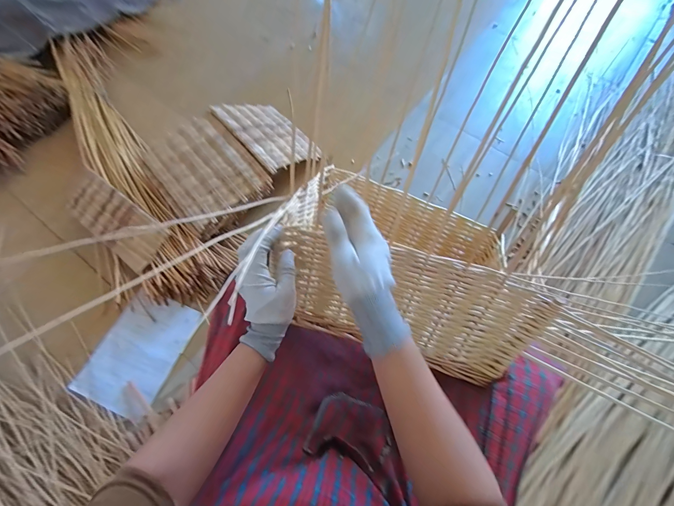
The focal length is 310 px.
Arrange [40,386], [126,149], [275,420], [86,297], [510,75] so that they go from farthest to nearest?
1. [510,75]
2. [126,149]
3. [86,297]
4. [40,386]
5. [275,420]

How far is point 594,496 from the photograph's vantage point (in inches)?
28.38

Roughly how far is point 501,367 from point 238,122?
0.988 metres

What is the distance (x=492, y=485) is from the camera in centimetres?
30.2

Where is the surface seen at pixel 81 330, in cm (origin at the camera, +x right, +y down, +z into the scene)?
(-73.0, 22.2, 88.1)

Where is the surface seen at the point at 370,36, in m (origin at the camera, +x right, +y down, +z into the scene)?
(0.155, -0.989, 1.409)

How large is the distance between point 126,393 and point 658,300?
4.914 ft

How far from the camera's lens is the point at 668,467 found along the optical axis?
2.346 ft

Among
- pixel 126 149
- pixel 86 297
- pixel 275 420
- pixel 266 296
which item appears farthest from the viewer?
pixel 126 149

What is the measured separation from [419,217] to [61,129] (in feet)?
4.412

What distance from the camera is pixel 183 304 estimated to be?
917mm

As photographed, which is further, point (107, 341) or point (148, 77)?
point (148, 77)

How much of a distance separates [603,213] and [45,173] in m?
1.848

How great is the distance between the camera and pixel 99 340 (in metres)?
0.909

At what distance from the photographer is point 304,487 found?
15.80 inches

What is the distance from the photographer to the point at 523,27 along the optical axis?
1330mm

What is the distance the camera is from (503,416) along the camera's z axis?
48.8 cm

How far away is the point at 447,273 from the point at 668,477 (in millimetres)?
805

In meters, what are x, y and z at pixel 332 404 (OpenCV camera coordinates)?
(-0.008, 0.294, 0.599)

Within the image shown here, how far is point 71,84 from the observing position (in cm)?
113.6

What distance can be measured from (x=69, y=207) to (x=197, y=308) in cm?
52.3

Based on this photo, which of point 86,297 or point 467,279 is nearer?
point 467,279

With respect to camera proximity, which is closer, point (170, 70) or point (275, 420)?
point (275, 420)
